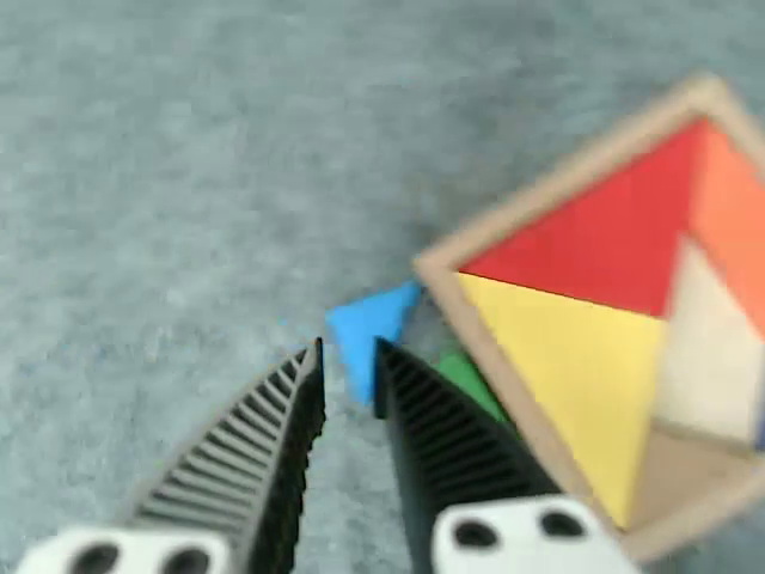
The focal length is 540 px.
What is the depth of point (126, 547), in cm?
6.9
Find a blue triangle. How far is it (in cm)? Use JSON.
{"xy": [378, 316], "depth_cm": 18.7}
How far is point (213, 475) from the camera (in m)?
0.086
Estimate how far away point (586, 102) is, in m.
0.195
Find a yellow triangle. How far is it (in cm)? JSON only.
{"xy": [586, 358], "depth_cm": 17.9}
